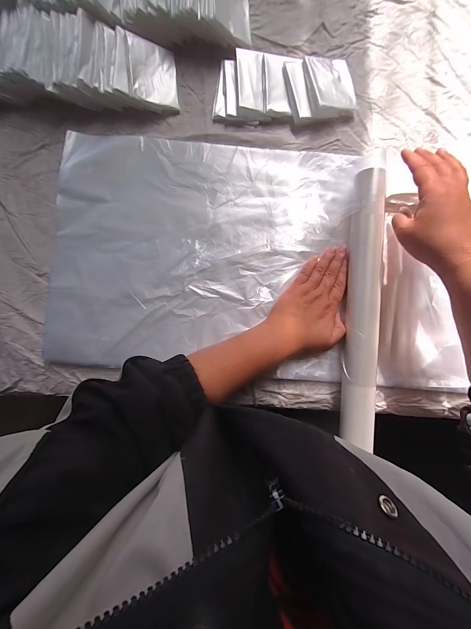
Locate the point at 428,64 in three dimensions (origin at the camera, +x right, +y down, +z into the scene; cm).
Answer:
(28.5, -36.7, 37.7)

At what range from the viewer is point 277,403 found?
35.1 centimetres

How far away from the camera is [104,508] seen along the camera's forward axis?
167 millimetres

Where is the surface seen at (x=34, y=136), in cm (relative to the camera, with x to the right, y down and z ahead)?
(-27.0, -24.0, 35.5)

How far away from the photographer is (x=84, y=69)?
1.082 feet

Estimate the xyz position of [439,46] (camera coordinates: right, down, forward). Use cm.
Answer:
(30.2, -39.6, 37.9)

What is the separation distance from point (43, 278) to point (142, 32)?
13.83 inches

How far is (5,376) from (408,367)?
1.751 feet

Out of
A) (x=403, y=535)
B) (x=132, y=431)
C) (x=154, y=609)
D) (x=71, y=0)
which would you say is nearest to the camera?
(x=154, y=609)

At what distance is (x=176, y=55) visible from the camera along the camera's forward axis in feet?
1.20

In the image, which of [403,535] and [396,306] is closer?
[403,535]

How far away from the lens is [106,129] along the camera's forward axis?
1.184 feet

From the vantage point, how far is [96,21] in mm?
331

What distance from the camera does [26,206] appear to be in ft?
1.16

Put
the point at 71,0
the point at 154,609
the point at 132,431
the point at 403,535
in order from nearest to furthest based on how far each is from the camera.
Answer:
the point at 154,609
the point at 403,535
the point at 132,431
the point at 71,0

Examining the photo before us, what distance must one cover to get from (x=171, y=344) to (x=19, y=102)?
0.38 meters

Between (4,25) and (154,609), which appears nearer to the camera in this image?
(154,609)

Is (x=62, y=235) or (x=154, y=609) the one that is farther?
(x=62, y=235)

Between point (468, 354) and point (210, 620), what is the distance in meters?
0.31

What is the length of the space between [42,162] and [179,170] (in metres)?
0.18

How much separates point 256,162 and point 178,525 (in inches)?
15.56

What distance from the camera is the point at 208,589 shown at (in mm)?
113

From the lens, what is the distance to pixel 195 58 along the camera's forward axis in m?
0.37
